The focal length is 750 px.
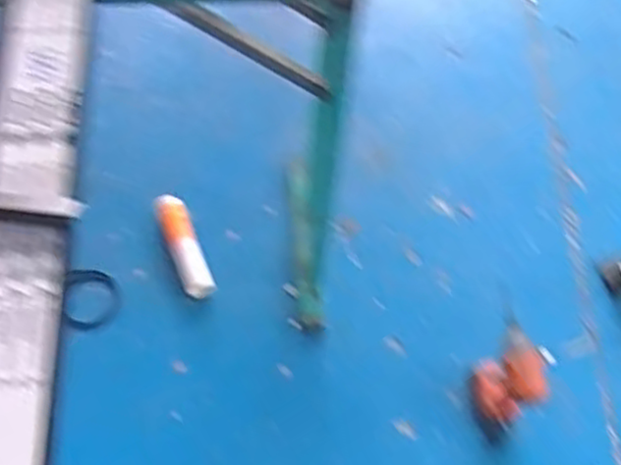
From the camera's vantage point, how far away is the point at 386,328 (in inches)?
60.63

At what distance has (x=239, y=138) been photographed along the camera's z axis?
1749mm

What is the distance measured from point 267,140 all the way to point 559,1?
0.88 m

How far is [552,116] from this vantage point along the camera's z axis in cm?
181.2

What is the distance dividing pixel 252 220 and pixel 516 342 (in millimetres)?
612

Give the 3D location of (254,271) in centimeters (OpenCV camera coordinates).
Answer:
(-11.8, 8.1, 157.5)

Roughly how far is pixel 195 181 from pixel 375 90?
0.47 meters

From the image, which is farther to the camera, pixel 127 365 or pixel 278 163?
pixel 278 163

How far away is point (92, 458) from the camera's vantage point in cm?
138.2

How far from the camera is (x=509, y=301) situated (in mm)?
1555

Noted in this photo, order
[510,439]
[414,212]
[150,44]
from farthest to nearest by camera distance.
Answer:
[150,44] → [414,212] → [510,439]

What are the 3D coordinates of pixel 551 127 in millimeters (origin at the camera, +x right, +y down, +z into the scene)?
(574, -251, 1796)

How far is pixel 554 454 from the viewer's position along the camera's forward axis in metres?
1.37

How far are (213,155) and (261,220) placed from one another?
213 mm

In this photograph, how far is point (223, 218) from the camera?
1.63 m

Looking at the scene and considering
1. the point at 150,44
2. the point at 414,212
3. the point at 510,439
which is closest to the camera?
the point at 510,439

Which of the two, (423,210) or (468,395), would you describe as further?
(423,210)

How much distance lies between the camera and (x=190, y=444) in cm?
143.2

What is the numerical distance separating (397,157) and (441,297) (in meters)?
0.34

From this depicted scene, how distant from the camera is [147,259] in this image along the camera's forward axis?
156.6 cm

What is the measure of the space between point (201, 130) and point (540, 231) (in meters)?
0.81

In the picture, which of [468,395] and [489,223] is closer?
[468,395]

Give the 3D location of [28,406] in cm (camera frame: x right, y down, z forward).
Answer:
(-21.0, 13.0, 56.1)
